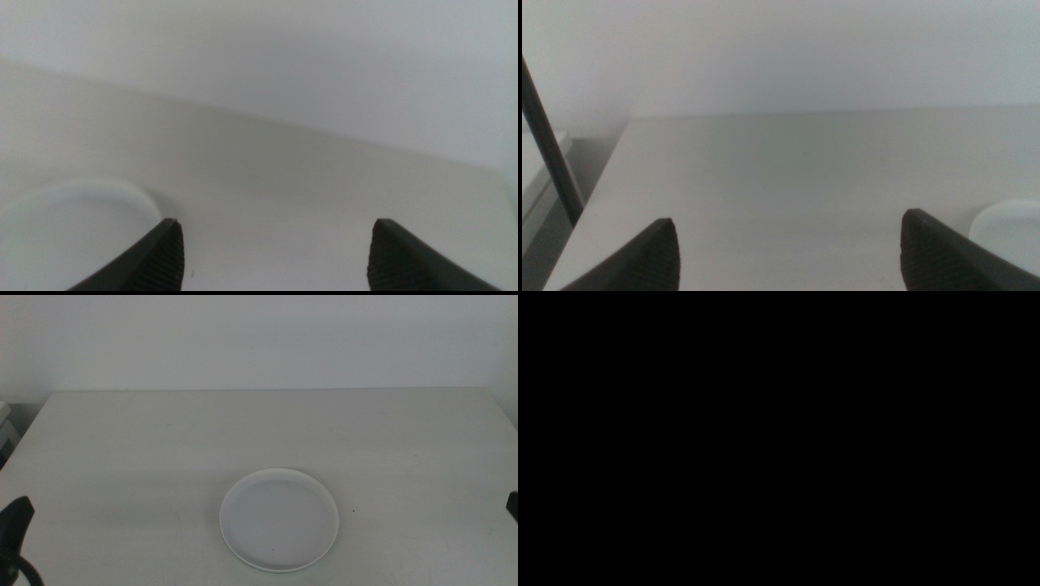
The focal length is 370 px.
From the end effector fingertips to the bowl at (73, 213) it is 39.4 cm.
